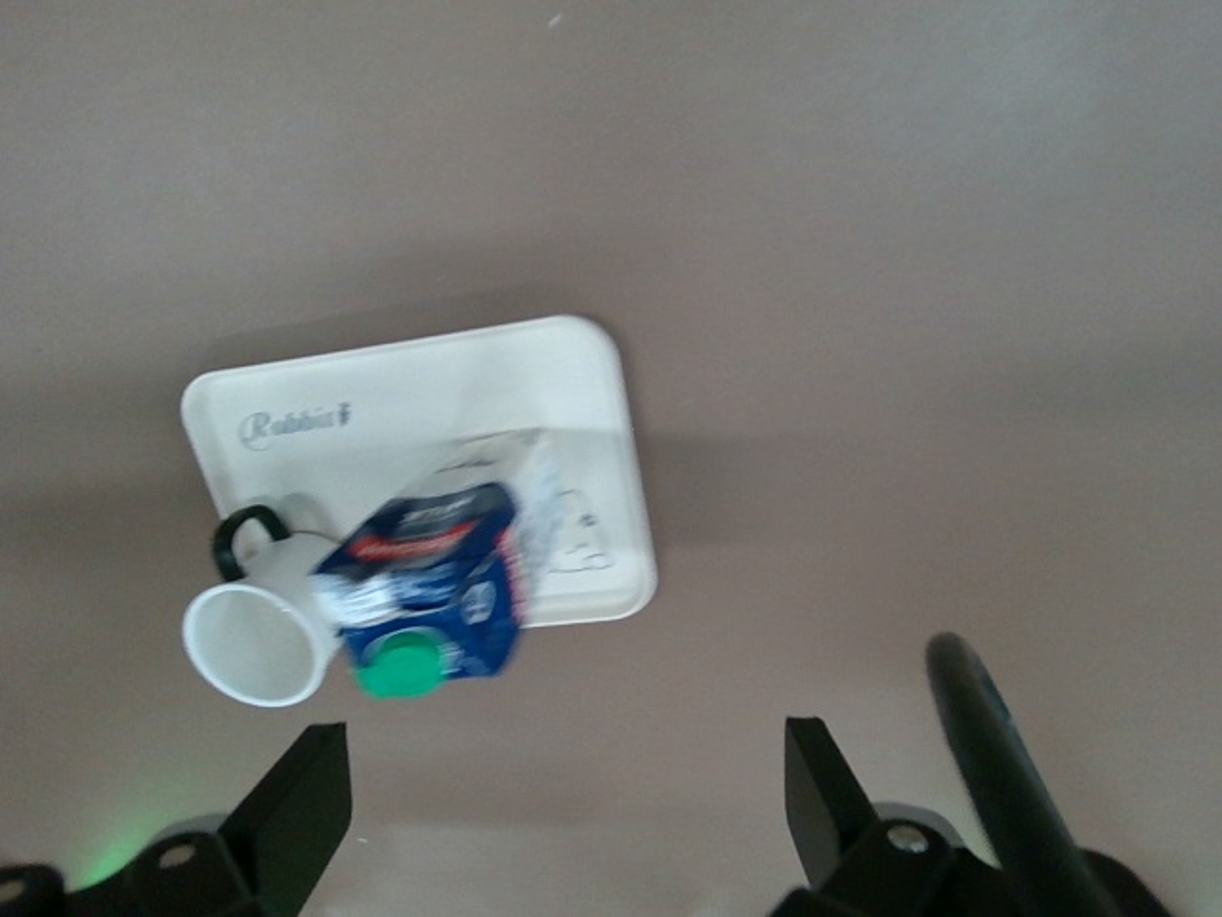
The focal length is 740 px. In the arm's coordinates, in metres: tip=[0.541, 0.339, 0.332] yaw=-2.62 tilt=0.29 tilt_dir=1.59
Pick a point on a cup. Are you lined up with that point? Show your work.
Cup: pixel (260, 639)
Where the gripper would land: (667, 365)
Error right in the picture ≈ -0.285 m
Error up in the picture ≈ -0.193 m
Picture right, in the arm's axes = (cos(yaw), sin(yaw)) = (cos(-2.62), sin(-2.62)) = (-0.867, -0.498)
Picture up, in the arm's axes = (-sin(yaw), cos(yaw)) = (0.498, -0.867)
Move = error right × picture right + error up × picture up = -0.285 × (-0.867, -0.498) + (-0.193) × (0.498, -0.867) = (0.151, 0.309) m
Goal = tip + move = (0.541, 0.339) + (0.151, 0.309) = (0.692, 0.648) m
Length of the move = √(0.151² + 0.309²) = 0.344 m
Lined up (within 0.02 m)? 0.344 ≥ 0.02, so no
